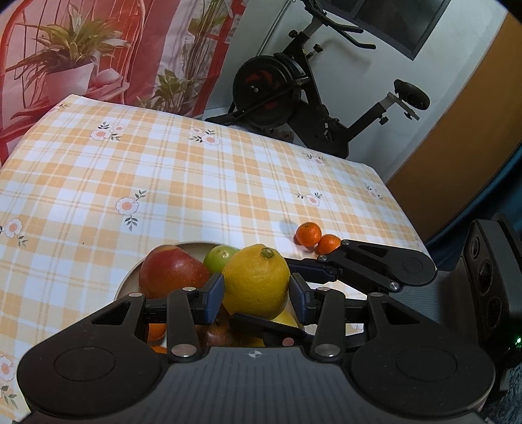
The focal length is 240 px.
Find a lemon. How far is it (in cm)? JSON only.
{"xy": [256, 274], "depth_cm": 14.8}
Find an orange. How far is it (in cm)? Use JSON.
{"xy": [309, 231], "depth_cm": 34.4}
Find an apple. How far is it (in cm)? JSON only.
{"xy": [167, 270], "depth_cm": 19.5}
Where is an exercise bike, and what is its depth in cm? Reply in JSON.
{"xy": [269, 84], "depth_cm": 127.0}
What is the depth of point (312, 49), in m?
1.074
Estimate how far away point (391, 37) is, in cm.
102.0
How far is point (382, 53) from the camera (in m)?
1.042
